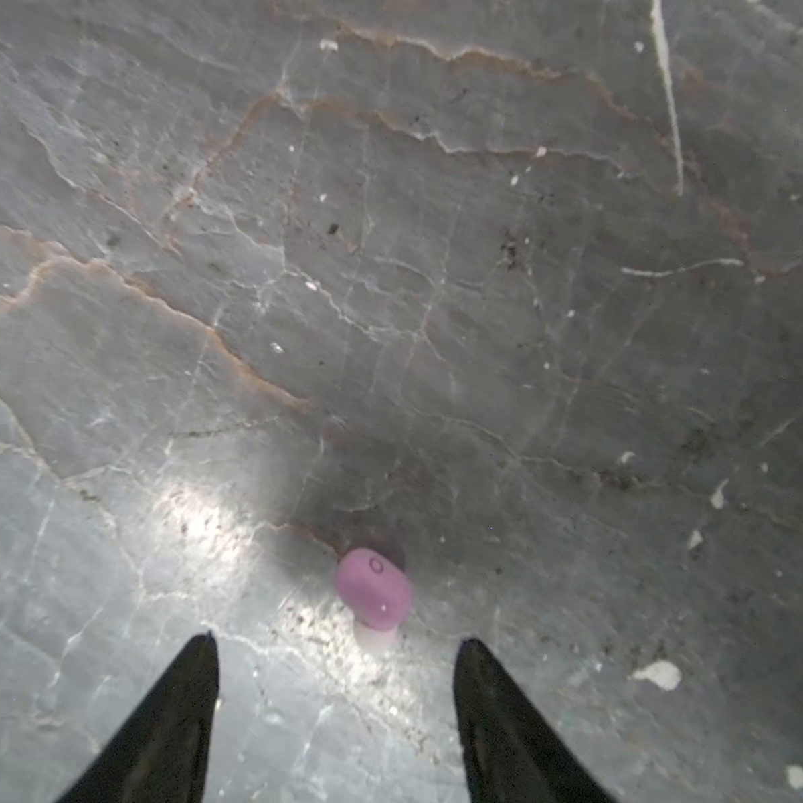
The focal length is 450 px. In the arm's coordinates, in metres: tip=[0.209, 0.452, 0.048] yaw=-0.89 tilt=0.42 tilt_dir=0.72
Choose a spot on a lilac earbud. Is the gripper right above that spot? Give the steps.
Lilac earbud: pixel (372, 591)
Where the gripper would land: (346, 604)
Offset right in the image ≈ 0.007 m
Offset up in the image ≈ 0.004 m
Image right, in the arm's axes = (cos(yaw), sin(yaw)) = (cos(-0.89), sin(-0.89)) = (0.629, -0.777)
Image up, in the arm's axes = (-sin(yaw), cos(yaw)) = (0.777, 0.629)
Move = offset right * image right + offset up * image up = 0.007 * (0.629, -0.777) + 0.004 * (0.777, 0.629) = (0.008, -0.003) m
Goal = tip + move = (0.209, 0.452) + (0.008, -0.003) = (0.217, 0.449) m
Length of the move = sqrt(0.008^2 + (-0.003)^2) = 0.009 m
Lined up (within 0.02 m)? 0.009 < 0.02, so yes
